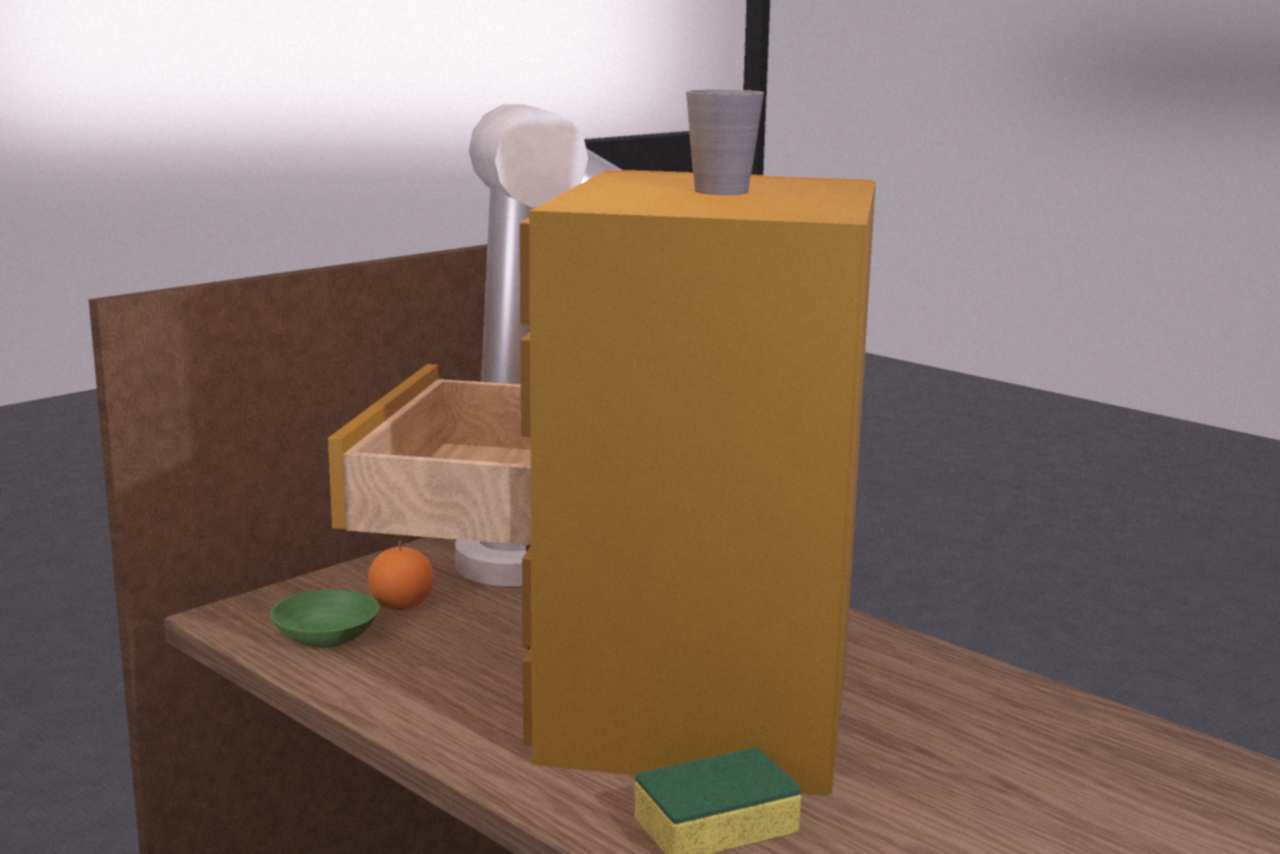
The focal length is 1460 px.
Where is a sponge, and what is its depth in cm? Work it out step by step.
Position in the image: (717, 803)
Endpoints: (638, 821), (798, 786)
Size in pixels = sqrt((798 - 638)**2 + (821 - 786)**2) = 164 px
True size ~ 13.1 cm
Distance = focal length * true size / size in pixels = 1460 * 13.1 / 164 = 116.6 cm
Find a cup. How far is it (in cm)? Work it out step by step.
Position in the image: (723, 138)
Endpoints: (690, 142), (755, 142)
Size in pixels = 755 - 690 = 65 px
True size ~ 5.5 cm
Distance = focal length * true size / size in pixels = 1460 * 5.5 / 65 = 123.5 cm
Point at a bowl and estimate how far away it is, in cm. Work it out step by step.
Position in the image: (325, 616)
Endpoints: (271, 618), (374, 618)
Size in pixels = 374 - 271 = 103 px
True size ~ 10.5 cm
Distance = focal length * true size / size in pixels = 1460 * 10.5 / 103 = 148.8 cm
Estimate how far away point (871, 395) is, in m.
5.872
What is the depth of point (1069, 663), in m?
3.517
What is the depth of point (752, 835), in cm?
115.5
